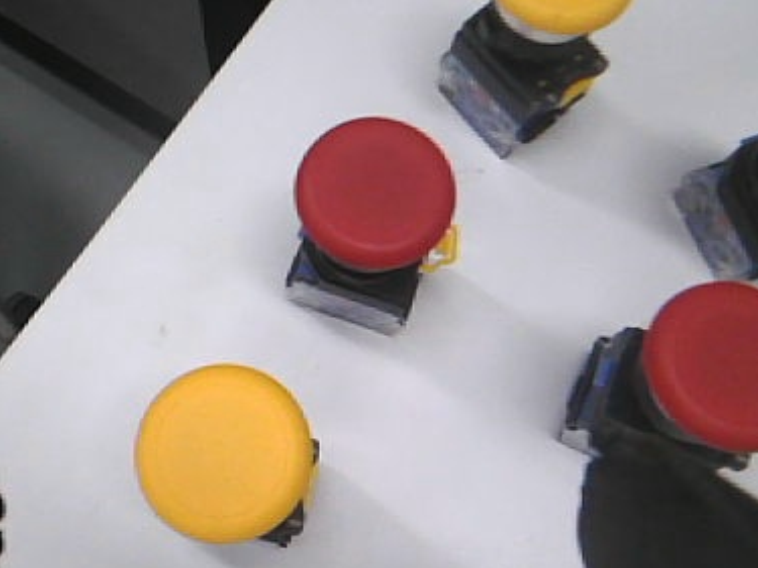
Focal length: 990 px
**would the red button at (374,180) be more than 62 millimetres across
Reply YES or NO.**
NO.

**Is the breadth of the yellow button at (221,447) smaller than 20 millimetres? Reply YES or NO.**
NO.

